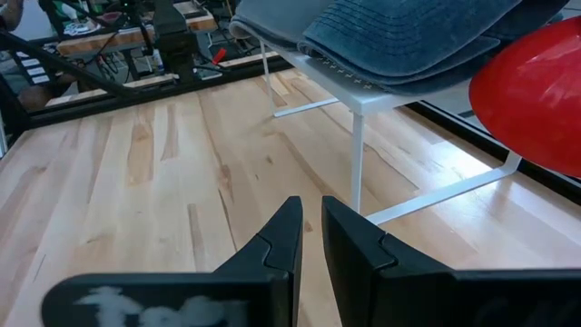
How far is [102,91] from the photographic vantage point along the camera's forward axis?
2.424ft

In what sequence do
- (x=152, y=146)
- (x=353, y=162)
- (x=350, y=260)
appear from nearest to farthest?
1. (x=350, y=260)
2. (x=353, y=162)
3. (x=152, y=146)

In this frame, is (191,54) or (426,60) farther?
(191,54)

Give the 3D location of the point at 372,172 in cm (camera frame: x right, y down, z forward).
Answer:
(11.7, 1.3, 40.5)

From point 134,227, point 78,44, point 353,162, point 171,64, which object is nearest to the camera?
point 353,162

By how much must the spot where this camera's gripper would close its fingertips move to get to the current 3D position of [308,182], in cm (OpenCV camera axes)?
(1.7, 0.7, 29.2)

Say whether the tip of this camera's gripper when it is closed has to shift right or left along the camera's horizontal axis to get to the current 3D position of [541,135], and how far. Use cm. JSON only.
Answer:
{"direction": "right", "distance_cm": 15.0}

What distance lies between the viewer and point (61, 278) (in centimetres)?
31.5

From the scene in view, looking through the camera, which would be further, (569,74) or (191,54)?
(191,54)

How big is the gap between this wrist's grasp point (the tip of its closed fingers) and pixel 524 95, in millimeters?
173

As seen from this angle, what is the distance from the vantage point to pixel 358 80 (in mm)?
255

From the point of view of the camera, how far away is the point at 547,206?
0.322 metres

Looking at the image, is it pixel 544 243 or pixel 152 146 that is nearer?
pixel 544 243

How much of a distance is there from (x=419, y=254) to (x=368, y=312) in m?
0.017

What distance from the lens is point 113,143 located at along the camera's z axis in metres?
0.550

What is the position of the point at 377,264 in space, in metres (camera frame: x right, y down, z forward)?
(0.018, 0.021, 0.060)

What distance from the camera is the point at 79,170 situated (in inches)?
19.17

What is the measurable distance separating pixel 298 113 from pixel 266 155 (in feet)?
0.483

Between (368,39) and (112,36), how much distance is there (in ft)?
5.747

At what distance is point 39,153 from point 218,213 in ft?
1.417

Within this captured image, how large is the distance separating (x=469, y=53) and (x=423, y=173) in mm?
197

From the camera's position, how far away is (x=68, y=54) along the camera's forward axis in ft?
4.969

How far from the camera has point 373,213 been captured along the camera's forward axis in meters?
0.345

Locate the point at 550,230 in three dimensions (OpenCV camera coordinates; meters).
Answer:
(0.269, 0.069, 0.298)

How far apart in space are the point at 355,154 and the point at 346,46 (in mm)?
94

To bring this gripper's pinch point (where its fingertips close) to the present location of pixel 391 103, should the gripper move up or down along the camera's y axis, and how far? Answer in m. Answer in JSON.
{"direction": "up", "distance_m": 0.066}

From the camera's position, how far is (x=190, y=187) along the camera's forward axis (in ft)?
1.376
